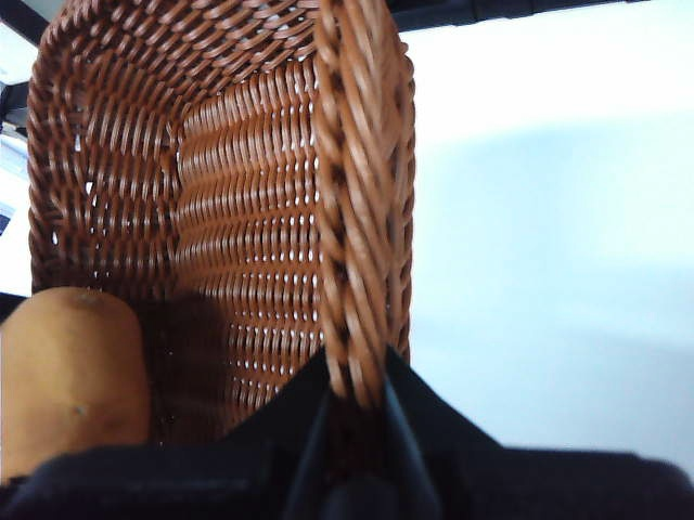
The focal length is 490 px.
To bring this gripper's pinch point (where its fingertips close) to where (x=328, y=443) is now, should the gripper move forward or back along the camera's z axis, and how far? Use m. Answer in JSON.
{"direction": "back", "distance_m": 0.031}

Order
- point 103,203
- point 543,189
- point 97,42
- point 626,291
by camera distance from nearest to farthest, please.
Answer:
point 97,42 → point 103,203 → point 626,291 → point 543,189

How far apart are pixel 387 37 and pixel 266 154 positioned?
10.6 centimetres

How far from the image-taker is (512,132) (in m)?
0.39

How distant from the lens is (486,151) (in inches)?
15.60

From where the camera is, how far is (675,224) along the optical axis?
30.1 cm

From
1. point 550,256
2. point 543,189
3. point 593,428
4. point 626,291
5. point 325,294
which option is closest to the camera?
point 325,294

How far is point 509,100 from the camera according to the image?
1.338 ft

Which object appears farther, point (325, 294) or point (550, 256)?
point (550, 256)

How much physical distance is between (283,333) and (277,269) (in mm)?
27

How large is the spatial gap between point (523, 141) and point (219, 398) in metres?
0.30

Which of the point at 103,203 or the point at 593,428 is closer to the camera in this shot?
the point at 103,203

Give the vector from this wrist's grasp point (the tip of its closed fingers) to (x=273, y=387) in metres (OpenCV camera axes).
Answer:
(-0.033, 0.026, 0.064)

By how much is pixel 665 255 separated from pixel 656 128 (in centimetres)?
9.6

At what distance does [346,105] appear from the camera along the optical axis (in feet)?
0.36

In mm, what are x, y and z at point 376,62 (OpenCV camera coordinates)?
(5, -44, 110)

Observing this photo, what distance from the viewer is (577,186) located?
13.54 inches

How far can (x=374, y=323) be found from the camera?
10.5 cm

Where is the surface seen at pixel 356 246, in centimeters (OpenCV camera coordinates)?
(0.0, -0.3, 10.5)

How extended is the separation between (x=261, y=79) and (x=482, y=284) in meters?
0.21

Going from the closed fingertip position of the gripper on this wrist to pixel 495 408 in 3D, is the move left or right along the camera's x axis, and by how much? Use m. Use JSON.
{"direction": "right", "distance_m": 0.088}

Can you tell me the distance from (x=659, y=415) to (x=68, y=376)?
0.29 meters

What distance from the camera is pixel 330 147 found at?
0.11 m

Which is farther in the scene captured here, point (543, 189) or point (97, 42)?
point (543, 189)

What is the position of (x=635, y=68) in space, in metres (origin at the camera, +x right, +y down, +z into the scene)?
(0.206, -0.140, 0.361)

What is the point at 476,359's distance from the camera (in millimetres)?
328

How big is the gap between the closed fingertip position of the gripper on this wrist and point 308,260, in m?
0.07
